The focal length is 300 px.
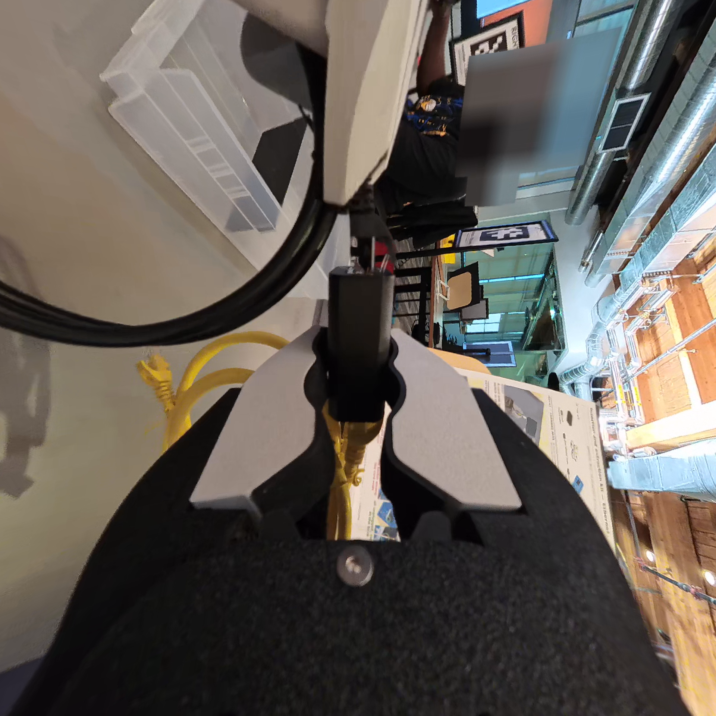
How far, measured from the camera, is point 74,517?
0.732 feet

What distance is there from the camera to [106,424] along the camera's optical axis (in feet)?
0.80

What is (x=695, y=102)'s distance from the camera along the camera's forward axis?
2539mm

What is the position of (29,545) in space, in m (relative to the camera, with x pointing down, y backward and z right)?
(0.125, -0.200, -0.219)

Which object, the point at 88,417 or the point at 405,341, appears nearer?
the point at 405,341

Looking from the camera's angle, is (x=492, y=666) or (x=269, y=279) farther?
(x=269, y=279)

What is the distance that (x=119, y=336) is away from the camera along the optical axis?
9.2cm

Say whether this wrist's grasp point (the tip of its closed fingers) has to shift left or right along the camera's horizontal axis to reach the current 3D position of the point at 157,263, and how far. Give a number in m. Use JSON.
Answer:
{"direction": "left", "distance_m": 0.189}

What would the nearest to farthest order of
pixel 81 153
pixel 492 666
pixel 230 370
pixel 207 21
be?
pixel 492 666
pixel 230 370
pixel 81 153
pixel 207 21

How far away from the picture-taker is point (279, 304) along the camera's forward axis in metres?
0.47

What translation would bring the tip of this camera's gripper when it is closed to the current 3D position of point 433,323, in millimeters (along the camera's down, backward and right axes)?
(-278, -2346, 629)

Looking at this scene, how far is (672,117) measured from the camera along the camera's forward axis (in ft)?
9.28

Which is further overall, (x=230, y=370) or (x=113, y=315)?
(x=113, y=315)

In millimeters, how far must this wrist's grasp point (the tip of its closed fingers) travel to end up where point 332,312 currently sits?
48

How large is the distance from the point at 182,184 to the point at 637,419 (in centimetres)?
555.6

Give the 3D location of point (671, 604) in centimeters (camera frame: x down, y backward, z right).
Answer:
(287.5, -350.1, 364.8)

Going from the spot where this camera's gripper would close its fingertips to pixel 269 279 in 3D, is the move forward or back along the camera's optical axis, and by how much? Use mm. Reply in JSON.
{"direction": "back", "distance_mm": 52}

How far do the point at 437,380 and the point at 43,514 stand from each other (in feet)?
0.93

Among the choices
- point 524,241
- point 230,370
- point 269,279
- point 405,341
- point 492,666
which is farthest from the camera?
point 524,241

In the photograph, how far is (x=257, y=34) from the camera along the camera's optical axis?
0.327 ft

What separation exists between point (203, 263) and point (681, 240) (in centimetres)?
443.2

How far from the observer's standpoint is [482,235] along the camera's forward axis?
3.517 ft

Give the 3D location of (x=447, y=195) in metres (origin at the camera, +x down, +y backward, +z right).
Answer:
(-0.618, -1.140, 0.340)

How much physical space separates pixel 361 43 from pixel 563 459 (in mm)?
585

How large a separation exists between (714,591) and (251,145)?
17.889ft

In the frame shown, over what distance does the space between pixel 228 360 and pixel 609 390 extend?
609.4 cm

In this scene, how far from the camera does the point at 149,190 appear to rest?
27.7cm
